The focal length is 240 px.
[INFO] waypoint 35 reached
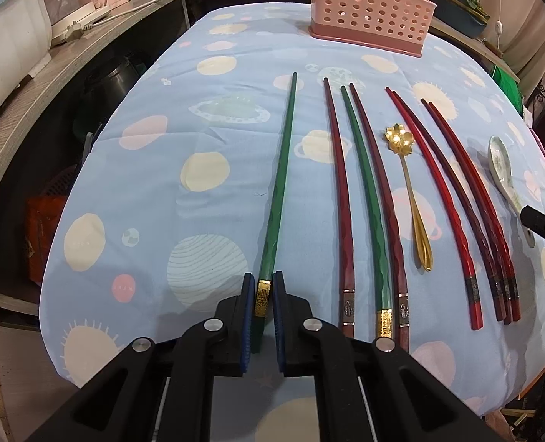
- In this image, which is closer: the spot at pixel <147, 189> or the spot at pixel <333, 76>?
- the spot at pixel <147, 189>
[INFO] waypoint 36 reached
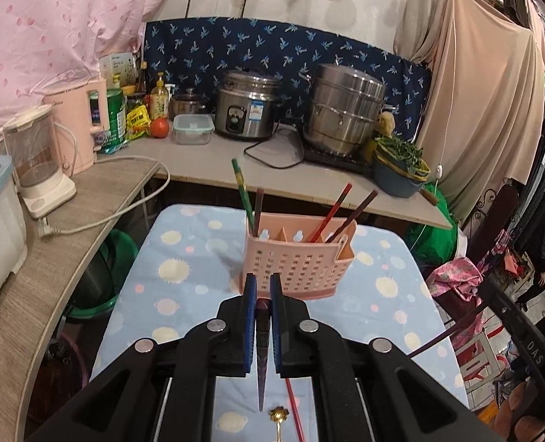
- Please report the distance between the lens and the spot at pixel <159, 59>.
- 86.0 cm
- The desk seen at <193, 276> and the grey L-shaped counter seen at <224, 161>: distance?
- 42.1 cm
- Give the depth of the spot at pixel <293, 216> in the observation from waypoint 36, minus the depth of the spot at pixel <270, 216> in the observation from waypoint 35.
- 23.9 cm
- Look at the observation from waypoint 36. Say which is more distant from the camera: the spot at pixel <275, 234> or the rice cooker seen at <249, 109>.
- the rice cooker seen at <249, 109>
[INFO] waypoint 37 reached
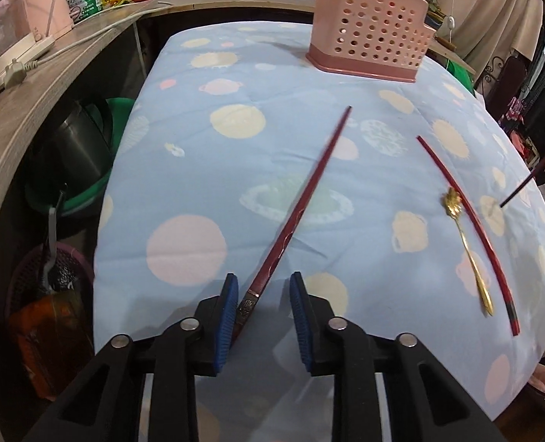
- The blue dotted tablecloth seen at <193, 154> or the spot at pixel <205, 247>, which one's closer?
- the spot at pixel <205, 247>
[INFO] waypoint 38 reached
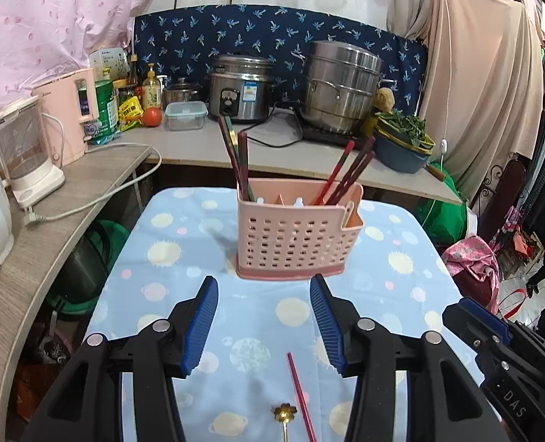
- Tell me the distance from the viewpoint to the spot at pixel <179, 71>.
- 91.7 cm
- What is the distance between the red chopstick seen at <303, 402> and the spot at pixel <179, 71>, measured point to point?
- 127.8 cm
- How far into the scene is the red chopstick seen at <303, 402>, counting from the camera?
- 22.2 cm
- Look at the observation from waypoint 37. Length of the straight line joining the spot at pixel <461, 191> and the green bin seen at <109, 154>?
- 60.5 cm
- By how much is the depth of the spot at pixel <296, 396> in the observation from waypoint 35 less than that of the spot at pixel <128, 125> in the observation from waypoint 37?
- 8.1 cm
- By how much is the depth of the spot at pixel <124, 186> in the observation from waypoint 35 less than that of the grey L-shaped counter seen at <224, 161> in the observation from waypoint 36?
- 56.5 cm
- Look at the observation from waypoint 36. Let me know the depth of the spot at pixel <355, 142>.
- 78.5 cm
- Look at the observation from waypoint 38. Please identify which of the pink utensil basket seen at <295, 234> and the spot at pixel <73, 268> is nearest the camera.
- the pink utensil basket seen at <295, 234>
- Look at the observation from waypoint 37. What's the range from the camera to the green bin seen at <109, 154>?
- 41.3 cm
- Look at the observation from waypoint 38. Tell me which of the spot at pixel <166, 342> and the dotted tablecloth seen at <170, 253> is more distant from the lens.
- the dotted tablecloth seen at <170, 253>
